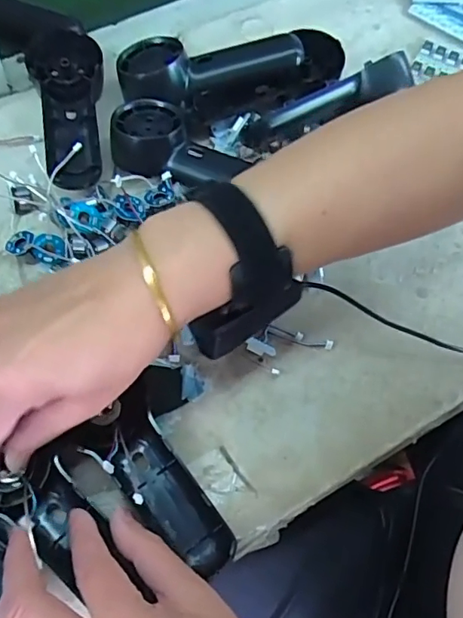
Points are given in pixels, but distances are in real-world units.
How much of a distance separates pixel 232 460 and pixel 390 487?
0.594 ft

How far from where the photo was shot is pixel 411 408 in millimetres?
380

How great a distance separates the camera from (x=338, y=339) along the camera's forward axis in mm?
390

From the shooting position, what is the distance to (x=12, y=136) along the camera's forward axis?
1.435 ft

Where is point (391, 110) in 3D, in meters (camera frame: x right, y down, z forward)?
(0.085, -0.105, 0.294)

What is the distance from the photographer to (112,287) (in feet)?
0.842

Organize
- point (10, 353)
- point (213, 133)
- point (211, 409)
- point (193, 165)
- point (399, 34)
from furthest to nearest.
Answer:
point (399, 34) → point (213, 133) → point (193, 165) → point (211, 409) → point (10, 353)

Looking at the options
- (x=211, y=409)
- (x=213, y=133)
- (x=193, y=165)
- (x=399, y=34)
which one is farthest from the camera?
(x=399, y=34)

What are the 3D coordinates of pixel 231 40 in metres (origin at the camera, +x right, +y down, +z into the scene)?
(-0.001, -0.247, 0.506)

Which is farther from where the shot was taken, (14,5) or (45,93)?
(14,5)

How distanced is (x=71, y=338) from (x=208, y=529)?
152 mm

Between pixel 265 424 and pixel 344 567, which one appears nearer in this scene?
pixel 265 424

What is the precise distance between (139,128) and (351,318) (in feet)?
0.725

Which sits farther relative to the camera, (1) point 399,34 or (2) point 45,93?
(1) point 399,34

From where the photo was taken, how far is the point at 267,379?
376 mm

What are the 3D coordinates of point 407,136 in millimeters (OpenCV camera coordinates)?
(91, -89, 289)

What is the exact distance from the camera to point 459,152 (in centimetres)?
28.9

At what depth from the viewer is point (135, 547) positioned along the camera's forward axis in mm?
279

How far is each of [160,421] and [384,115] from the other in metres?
0.230

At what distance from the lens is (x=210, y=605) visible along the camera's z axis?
258mm

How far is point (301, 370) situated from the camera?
1.252 ft

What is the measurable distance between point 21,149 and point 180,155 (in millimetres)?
136

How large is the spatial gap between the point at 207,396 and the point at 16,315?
157 mm
